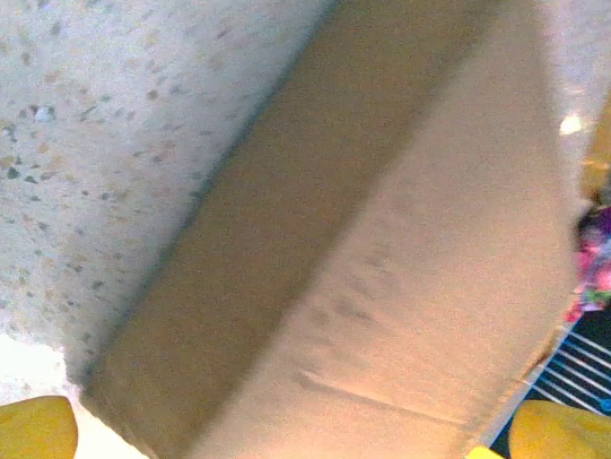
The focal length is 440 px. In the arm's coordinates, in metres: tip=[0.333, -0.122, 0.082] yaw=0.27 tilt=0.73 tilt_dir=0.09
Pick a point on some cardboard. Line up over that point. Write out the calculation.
Cardboard: at (359, 295)
Where the gripper would land: (155, 288)
Gap right in the picture ≈ 0.043 m
Gap up in the picture ≈ -0.001 m
Picture right, in the arm's axes = (cos(yaw), sin(yaw)) = (cos(0.27), sin(0.27)) = (0.964, 0.267)
Picture up, in the arm's axes = (-sin(yaw), cos(yaw)) = (-0.267, 0.964)
Move = gap right · picture right + gap up · picture up = 0.043 · (0.964, 0.267) + (-0.001) · (-0.267, 0.964) = (0.042, 0.011) m
Goal = tip + move = (0.333, -0.122) + (0.042, 0.011) = (0.375, -0.111) m
Distance to move = √(0.042² + 0.011²) = 0.043 m
Lined up before the move (within 0.02 m)? 0.043 ≥ 0.02, so no
